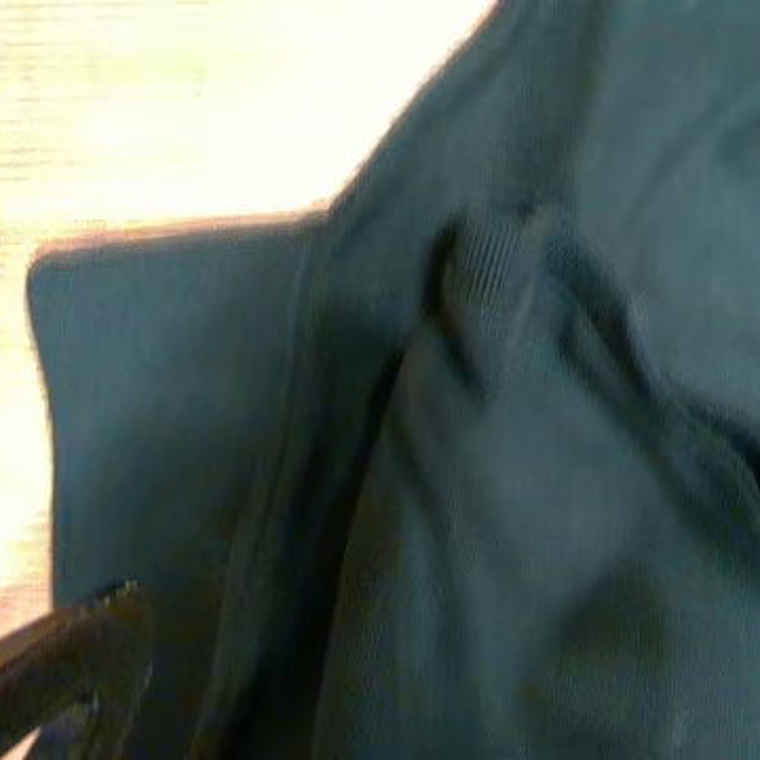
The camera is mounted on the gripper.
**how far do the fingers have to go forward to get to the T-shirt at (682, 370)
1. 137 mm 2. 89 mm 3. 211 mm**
2

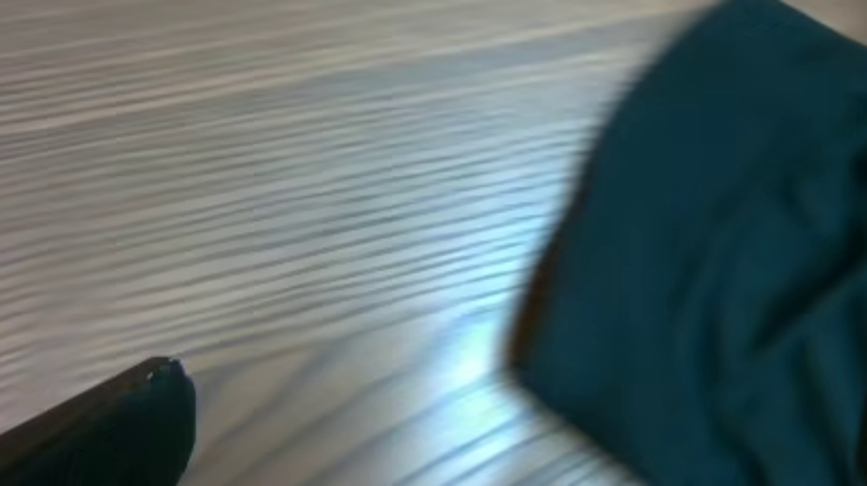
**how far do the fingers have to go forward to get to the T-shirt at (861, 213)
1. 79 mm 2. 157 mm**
2

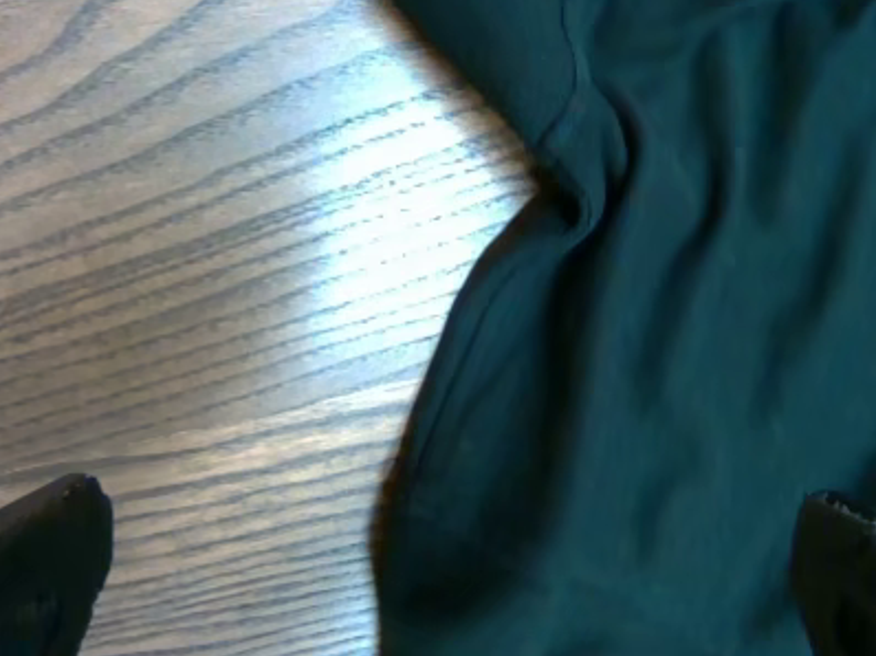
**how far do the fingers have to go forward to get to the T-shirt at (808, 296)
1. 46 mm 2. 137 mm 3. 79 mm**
2

